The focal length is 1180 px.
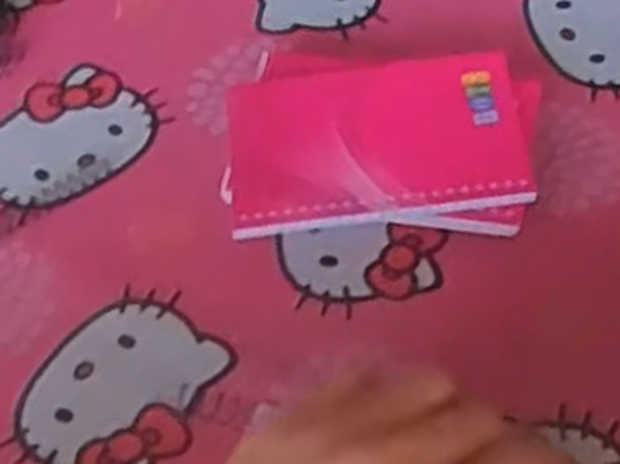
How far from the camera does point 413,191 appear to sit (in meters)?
0.508

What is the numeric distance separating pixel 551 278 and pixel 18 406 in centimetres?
23.1

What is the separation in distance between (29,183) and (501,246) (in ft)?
0.731

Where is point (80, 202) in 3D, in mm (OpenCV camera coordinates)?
(-106, -14, 560)

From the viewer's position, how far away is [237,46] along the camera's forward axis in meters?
0.601

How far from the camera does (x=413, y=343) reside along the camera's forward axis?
50.2 centimetres

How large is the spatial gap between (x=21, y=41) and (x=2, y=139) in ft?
0.202

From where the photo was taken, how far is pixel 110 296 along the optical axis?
1.736 ft

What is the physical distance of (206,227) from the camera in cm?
54.3

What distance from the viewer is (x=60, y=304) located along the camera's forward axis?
52.8 centimetres

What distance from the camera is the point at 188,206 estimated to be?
21.70 inches

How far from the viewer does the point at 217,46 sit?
0.602m

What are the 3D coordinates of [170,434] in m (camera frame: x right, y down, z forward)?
(-0.055, 0.081, 0.491)

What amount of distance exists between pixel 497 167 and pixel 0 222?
0.229m

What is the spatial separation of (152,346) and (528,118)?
0.193 meters

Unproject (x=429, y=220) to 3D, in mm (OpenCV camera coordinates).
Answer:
(52, -5, 505)

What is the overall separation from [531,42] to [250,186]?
0.170 m

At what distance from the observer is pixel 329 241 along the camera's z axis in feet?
1.740
